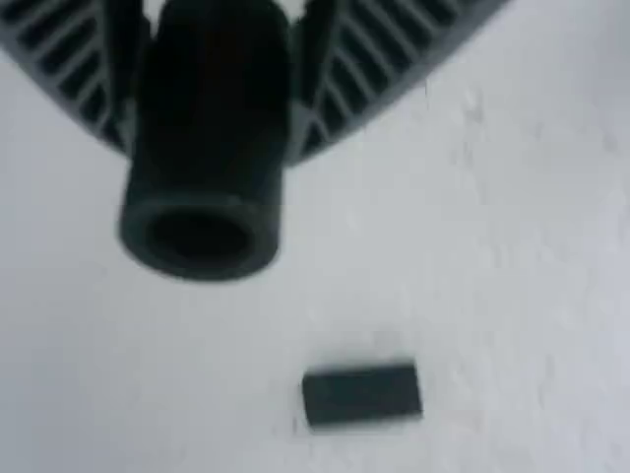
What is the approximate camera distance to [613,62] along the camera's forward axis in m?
0.305

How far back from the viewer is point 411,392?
0.855 feet

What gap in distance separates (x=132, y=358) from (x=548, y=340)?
249 millimetres

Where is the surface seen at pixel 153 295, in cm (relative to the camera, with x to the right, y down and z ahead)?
(-10.3, 3.5, 26.6)

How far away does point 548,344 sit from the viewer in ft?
0.889

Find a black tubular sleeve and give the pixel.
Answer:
(201, 197)

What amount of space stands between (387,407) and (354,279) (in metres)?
0.076

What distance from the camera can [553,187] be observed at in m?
0.287

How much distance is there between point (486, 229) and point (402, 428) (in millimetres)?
132

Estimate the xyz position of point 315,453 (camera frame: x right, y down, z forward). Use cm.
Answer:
(-0.6, 12.4, 25.4)

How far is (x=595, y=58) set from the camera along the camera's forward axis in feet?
1.000

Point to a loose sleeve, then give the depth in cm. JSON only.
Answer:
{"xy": [362, 397], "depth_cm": 25.8}

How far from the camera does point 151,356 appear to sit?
0.260m

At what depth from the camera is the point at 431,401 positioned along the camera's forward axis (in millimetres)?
263

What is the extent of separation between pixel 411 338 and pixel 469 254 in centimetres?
6.4

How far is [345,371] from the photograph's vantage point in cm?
26.1
